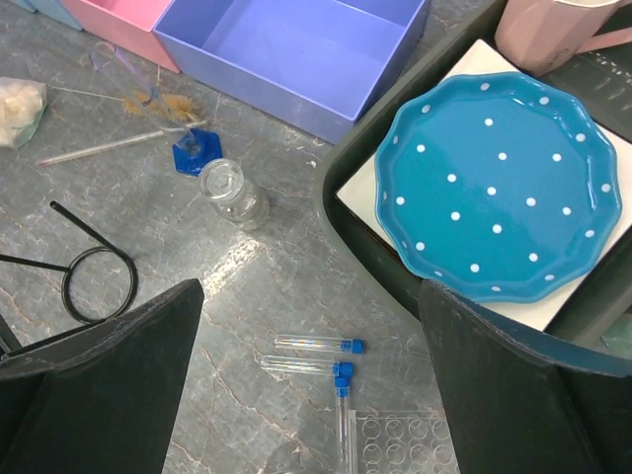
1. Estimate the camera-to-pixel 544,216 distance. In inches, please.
roughly 12.6 inches
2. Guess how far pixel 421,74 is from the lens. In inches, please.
roughly 13.8 inches
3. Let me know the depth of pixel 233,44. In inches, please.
roughly 17.5 inches
